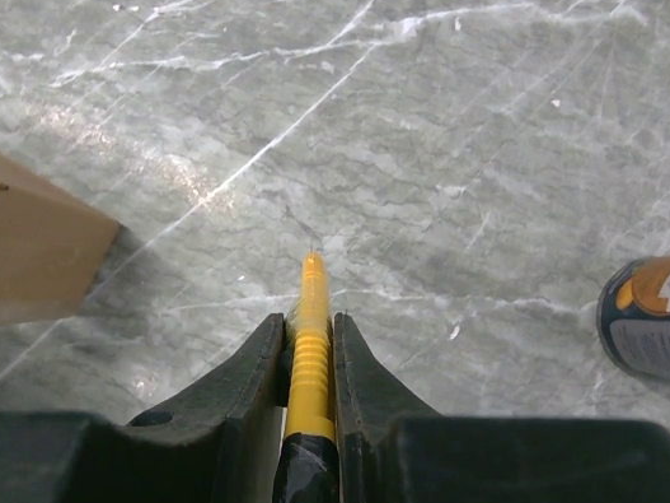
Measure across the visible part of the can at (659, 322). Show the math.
Actual size ≈ 6.4 cm
Edge pixels: (659, 257), (659, 378)
Size in the image = 378 - 257 = 121 px
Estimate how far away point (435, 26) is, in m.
0.30
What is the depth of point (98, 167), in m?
0.29
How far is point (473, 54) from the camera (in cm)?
30.4
